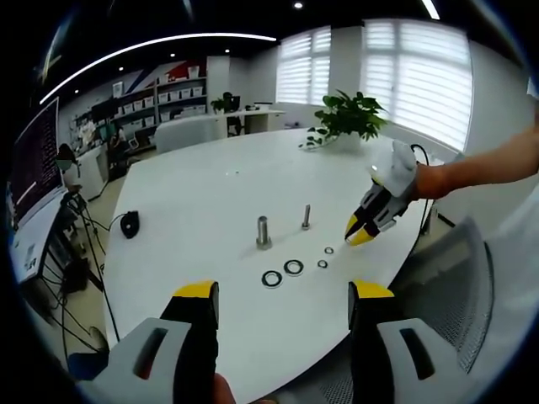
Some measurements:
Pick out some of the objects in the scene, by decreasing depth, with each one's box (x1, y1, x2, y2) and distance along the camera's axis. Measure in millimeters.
- white storage box: [181, 88, 191, 98], 3371 mm
- white storage box: [170, 90, 179, 101], 3226 mm
- white storage box: [158, 93, 168, 104], 3075 mm
- white window blind: [276, 27, 331, 105], 2752 mm
- green potted plant: [211, 98, 225, 114], 2647 mm
- green potted plant: [300, 90, 387, 149], 810 mm
- small metal bolt: [302, 205, 311, 230], 396 mm
- black computer mouse: [120, 210, 140, 239], 342 mm
- small metal bolt: [256, 216, 272, 250], 341 mm

